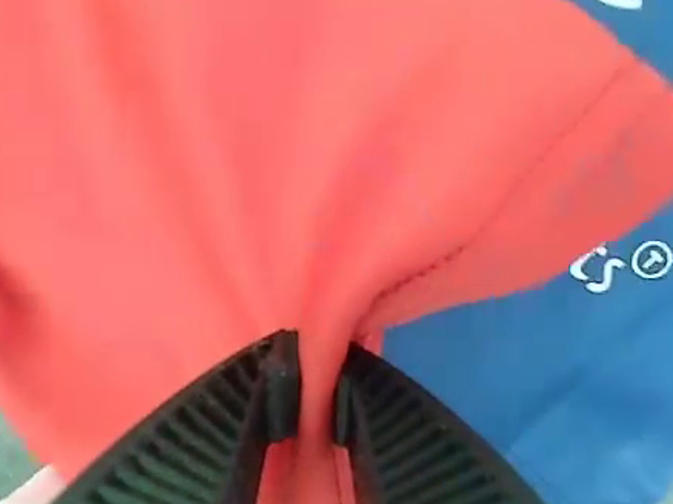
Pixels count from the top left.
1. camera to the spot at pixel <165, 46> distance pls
17.4 cm
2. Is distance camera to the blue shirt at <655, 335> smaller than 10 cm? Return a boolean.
false
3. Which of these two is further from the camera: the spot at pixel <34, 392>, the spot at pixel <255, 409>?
the spot at pixel <34, 392>
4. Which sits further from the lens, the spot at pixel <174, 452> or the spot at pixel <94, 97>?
the spot at pixel <94, 97>
